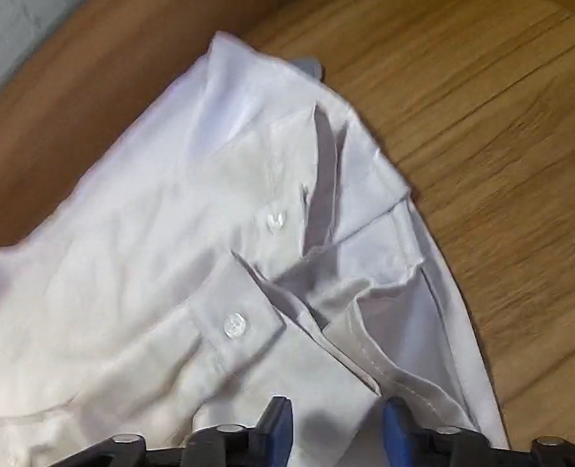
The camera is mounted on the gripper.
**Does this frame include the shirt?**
Yes.

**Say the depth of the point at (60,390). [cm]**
The depth of the point at (60,390) is 27.2 cm.

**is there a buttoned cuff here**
Yes.

